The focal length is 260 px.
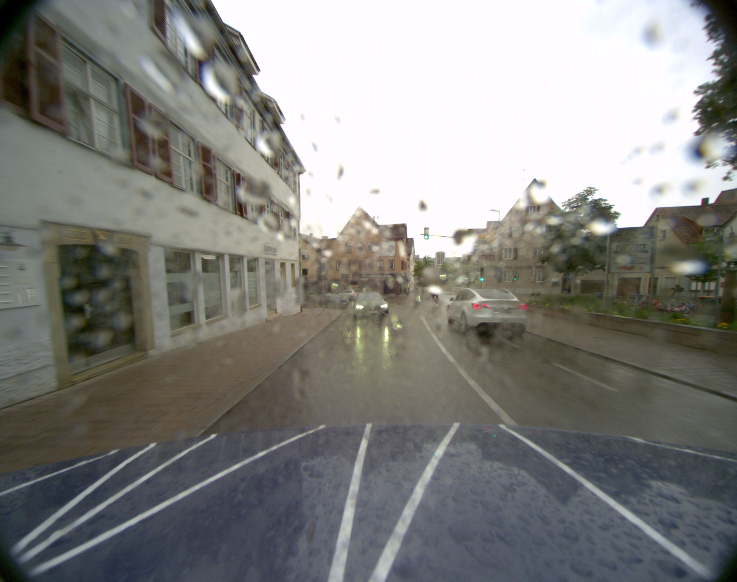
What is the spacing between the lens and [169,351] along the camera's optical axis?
6.10 meters

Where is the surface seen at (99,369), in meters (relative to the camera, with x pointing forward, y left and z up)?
(4.74, 4.96, -1.38)

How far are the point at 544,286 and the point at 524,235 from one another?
24.6 feet

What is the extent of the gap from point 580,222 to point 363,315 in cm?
1543

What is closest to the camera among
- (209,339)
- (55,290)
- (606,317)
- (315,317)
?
(55,290)

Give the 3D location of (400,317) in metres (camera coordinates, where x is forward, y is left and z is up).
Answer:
(15.31, -1.80, -1.39)

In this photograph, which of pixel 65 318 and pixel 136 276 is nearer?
pixel 65 318

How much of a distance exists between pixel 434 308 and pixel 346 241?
82.6 ft

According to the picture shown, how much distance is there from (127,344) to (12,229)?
2652 mm

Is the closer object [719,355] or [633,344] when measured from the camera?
[719,355]

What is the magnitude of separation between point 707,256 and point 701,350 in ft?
76.7

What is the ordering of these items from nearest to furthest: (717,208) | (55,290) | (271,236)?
1. (55,290)
2. (271,236)
3. (717,208)

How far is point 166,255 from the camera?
6.19 meters

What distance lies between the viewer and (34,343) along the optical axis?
11.9 ft

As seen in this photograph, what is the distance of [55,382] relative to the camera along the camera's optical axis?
384 cm

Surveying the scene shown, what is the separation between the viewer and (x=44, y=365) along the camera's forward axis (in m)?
3.69

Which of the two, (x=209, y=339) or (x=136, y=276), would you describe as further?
(x=209, y=339)

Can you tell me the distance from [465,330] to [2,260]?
946 centimetres

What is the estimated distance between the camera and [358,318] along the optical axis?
14.1 m

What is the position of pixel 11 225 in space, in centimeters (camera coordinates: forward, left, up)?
(337, 467, 90)

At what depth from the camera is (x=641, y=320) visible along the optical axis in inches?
352

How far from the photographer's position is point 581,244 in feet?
50.7

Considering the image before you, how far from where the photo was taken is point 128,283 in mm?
5224
